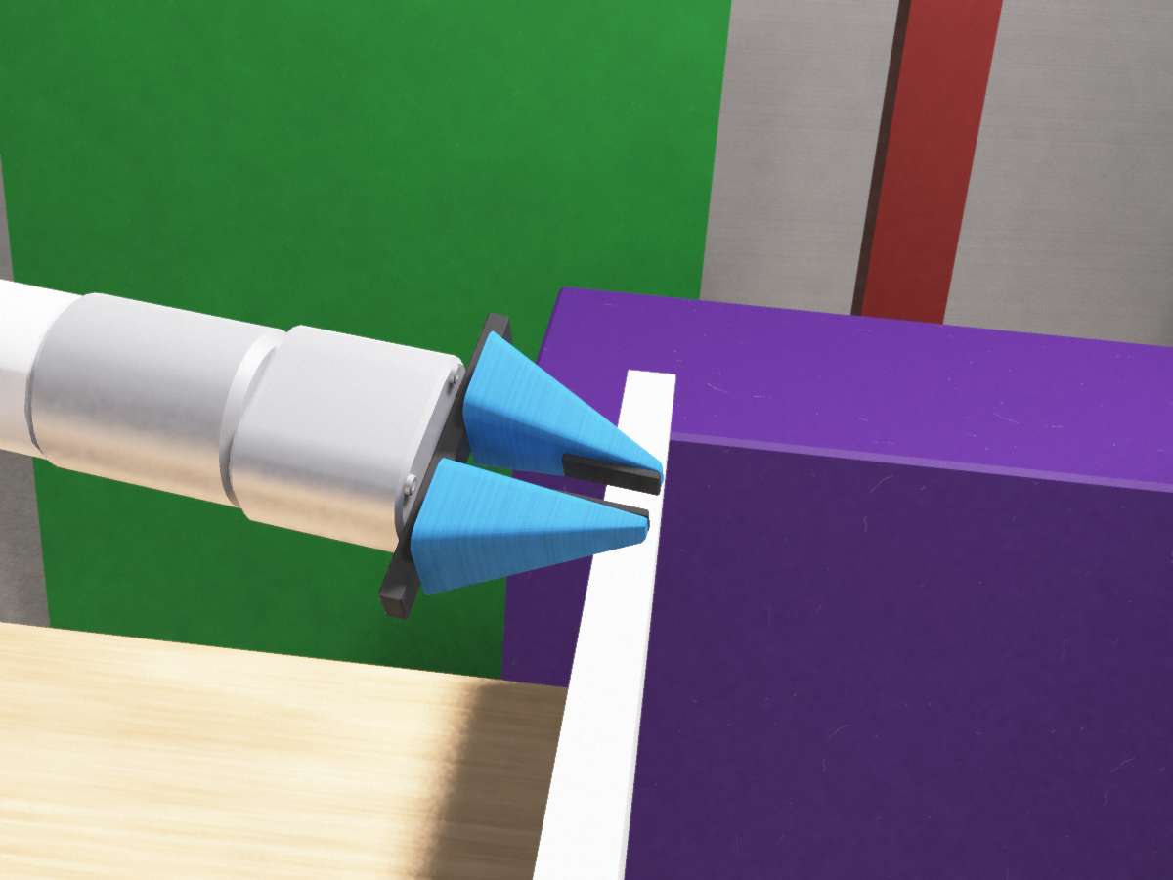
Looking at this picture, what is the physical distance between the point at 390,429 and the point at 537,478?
2.143 ft

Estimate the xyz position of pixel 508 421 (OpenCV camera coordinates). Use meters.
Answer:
(-0.020, -0.005, 0.382)

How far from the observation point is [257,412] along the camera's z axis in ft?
1.246

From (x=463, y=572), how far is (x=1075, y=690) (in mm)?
790

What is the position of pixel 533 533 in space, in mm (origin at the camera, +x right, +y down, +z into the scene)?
(-13, 23, 367)

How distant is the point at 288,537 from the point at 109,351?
3.888ft

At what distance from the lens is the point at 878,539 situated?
1021 mm

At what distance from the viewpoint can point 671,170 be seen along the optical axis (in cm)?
134.4

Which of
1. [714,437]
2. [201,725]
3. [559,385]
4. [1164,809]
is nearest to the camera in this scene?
[559,385]

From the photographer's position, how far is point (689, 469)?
1012 millimetres

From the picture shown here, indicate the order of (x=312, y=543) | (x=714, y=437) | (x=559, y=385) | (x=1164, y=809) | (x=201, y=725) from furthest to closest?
(x=312, y=543) > (x=1164, y=809) > (x=714, y=437) > (x=201, y=725) > (x=559, y=385)

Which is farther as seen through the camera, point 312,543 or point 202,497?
point 312,543

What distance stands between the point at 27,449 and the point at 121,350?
0.044m

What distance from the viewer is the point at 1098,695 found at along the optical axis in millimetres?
1058

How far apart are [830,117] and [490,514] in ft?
8.081

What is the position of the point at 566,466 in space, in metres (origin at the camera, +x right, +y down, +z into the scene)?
(-0.005, 0.007, 0.386)

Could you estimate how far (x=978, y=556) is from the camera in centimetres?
101.9

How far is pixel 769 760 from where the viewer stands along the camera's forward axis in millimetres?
1110

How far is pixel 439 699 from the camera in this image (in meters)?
0.685

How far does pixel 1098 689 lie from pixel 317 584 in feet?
2.692

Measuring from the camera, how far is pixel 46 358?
38.8cm

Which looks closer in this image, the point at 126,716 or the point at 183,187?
the point at 126,716
